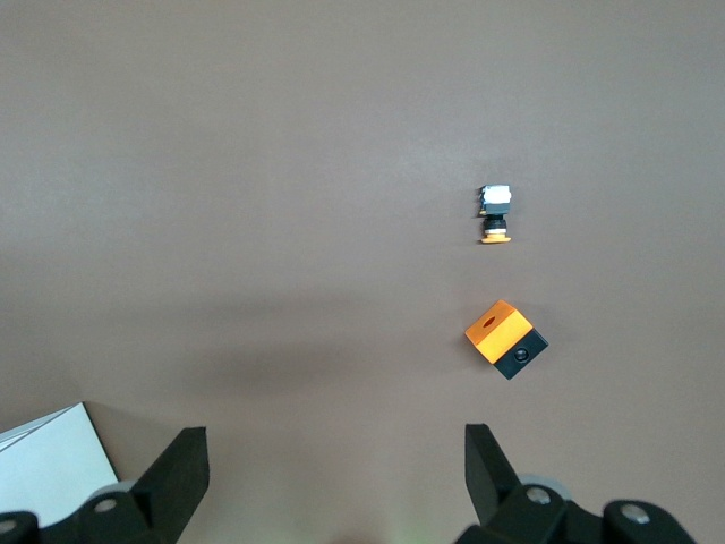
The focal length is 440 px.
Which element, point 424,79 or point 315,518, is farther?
point 315,518

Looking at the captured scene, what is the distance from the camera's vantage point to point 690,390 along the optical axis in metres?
0.65

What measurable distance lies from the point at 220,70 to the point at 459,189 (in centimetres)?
37.2

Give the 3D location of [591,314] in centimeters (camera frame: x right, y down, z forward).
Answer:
(33.1, 5.9, 63.7)

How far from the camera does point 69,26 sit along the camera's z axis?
1.970ft

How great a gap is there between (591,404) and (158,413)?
2.167 ft

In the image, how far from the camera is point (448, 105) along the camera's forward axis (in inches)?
23.81

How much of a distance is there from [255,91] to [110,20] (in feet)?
0.72

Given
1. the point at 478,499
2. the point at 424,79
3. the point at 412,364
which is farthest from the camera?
the point at 412,364

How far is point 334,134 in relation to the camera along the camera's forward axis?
24.11 inches

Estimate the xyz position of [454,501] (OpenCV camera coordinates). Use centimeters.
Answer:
(14.0, 35.7, 68.2)

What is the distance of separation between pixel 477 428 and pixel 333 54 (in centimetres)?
57.5

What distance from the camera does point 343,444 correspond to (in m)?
0.67

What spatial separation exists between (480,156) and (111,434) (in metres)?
0.70

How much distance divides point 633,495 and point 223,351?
0.67 metres

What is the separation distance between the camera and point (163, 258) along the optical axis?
0.64 metres

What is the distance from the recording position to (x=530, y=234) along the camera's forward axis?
24.57 inches

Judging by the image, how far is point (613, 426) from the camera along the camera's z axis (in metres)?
0.66

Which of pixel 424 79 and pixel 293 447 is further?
pixel 293 447

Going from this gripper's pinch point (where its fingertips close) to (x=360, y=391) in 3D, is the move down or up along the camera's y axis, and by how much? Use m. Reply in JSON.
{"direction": "down", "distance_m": 0.118}

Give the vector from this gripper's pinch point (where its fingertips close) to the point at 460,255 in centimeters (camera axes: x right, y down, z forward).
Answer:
(14.7, -8.6, 46.7)

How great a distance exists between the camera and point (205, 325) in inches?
25.65

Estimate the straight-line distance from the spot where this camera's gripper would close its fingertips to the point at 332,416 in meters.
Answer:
0.53

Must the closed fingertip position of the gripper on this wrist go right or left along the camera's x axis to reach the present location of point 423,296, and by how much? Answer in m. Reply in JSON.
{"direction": "right", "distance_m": 0.095}

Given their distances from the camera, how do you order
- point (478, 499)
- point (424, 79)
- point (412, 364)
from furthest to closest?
1. point (412, 364)
2. point (424, 79)
3. point (478, 499)

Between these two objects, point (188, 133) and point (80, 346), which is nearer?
point (188, 133)

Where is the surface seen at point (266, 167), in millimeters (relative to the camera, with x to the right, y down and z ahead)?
(-139, -151, 620)
